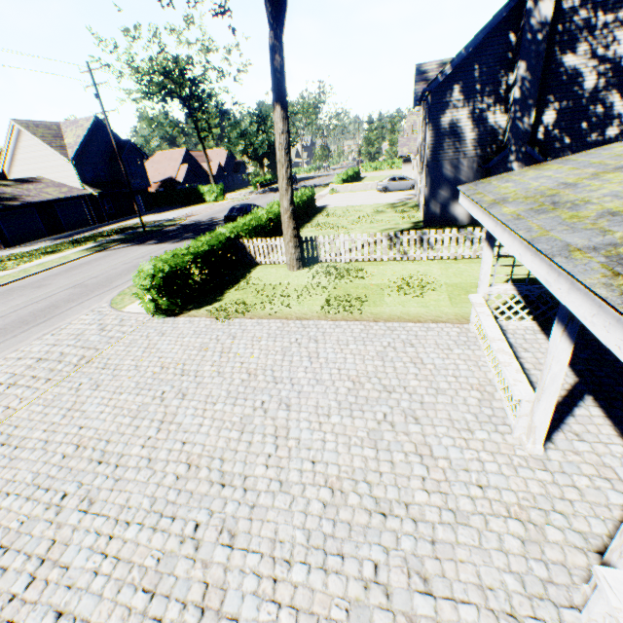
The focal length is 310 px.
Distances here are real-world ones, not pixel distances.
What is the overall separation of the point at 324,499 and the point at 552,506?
3.06 meters

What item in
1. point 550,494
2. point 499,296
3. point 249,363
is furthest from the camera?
point 499,296

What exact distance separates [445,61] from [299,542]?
89.3ft

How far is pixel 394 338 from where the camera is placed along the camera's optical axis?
8.23 meters

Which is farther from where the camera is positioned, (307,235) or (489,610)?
(307,235)

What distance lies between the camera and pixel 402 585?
3.60 metres

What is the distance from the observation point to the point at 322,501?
15.0 feet

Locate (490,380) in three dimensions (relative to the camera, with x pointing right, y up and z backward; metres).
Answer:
(3.69, -1.42, -6.44)

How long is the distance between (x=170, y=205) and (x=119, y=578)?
5128 cm

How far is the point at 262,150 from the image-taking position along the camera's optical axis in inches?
2331

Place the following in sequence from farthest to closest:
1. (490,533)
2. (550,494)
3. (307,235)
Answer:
(307,235)
(550,494)
(490,533)

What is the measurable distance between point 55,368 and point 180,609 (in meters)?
7.77

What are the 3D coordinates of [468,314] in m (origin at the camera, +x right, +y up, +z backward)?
(4.49, -0.10, -8.90)

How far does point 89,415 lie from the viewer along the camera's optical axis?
6824mm

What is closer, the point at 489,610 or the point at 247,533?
the point at 489,610

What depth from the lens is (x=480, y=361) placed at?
6996 millimetres

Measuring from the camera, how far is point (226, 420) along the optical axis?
6246 mm

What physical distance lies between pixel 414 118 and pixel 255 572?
33670 mm

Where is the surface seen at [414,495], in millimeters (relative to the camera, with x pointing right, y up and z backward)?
(1482, -2663, -4496)

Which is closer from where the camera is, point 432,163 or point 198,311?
point 198,311

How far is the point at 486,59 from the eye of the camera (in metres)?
14.7

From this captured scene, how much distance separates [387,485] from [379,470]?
0.26m

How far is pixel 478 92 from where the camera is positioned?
1533cm
